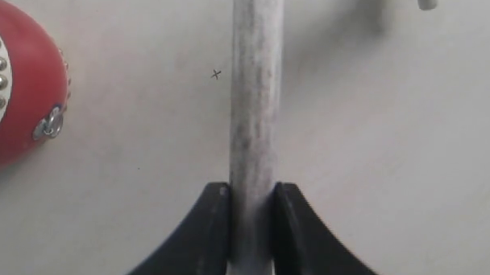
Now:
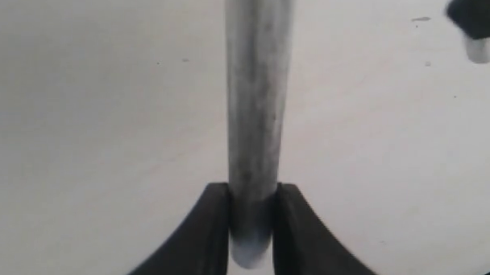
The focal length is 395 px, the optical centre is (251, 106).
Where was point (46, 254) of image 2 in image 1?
out of view
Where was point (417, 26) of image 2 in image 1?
hidden
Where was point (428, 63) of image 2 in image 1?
hidden
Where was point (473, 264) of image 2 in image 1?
out of view
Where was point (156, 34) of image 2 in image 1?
[75, 273]
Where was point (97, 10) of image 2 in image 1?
[32, 272]
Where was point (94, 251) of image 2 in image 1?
out of view
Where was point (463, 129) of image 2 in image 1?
hidden
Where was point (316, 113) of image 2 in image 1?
out of view
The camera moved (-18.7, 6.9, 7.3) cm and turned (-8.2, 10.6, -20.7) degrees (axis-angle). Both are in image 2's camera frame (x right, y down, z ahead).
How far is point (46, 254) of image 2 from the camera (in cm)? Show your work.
In image 1: out of view, so can't triangulate
Depth by eye ≈ 26.4 cm
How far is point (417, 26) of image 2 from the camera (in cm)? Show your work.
In image 1: hidden, so can't triangulate
Depth by eye ≈ 27.6 cm
